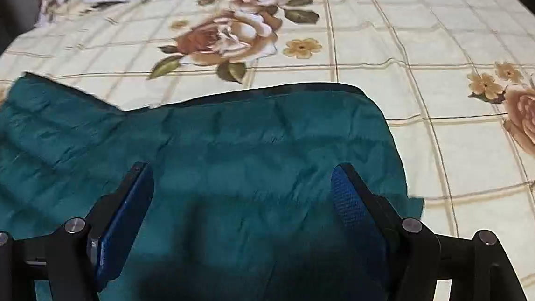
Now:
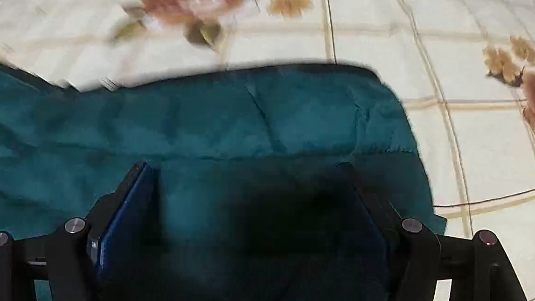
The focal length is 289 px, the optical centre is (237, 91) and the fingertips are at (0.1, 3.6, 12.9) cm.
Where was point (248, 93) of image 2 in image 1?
[270, 105]
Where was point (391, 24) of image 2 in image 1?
[386, 60]
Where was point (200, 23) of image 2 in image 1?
[228, 63]
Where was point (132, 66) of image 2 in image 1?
[169, 95]
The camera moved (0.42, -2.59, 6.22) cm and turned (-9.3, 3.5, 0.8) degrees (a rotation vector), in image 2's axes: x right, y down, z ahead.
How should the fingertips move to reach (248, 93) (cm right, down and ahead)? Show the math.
Same point in image 1: (270, 105)
Lens distortion: small
Without the rotation = (270, 105) rotated by (9.3, -3.5, -0.8) degrees = (252, 58)
Disparity in y = 58 − 93 = -35 px
Pixels from centre = 58 − 91 = -33 px
Depth = (focal length × move down − pixels from centre × move ahead) ÷ disparity = (289 × (-2.59) − (-33) × 6.22) ÷ (-35) = (-748.51 − (-205.26)) ÷ (-35) = -543.25 ÷ (-35) = 15.5 cm
Right of the camera = (x − centre x) × depth ÷ focal length = (248 − 237) × 15.5 ÷ 289 = 0.6 cm
Down from the camera = (y − centre y) × depth ÷ focal length = (93 − 91) × 15.5 ÷ 289 = 0.1 cm
From the fingertips = (right, down, depth) − fingertips = (0.6, 0.1, 15.5) − (0.1, 3.6, 12.9) = (0.5, -3.5, 2.6) cm
If I closed now, would that point be between the fingertips? no
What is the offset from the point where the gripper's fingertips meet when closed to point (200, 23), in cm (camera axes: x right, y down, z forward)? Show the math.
Same point in image 1: (228, 63)
Lens distortion: too large to triangulate
Depth ≈ 33.0 cm
Right of the camera ≈ -4.3 cm
Down from the camera ≈ -8.0 cm
From the fingertips = (right, down, depth) − fingertips = (-4.3, -8.0, 33.0) − (0.1, 3.6, 12.9) = (-4.4, -11.6, 20.1) cm
If I closed now, would that point be between the fingertips? no
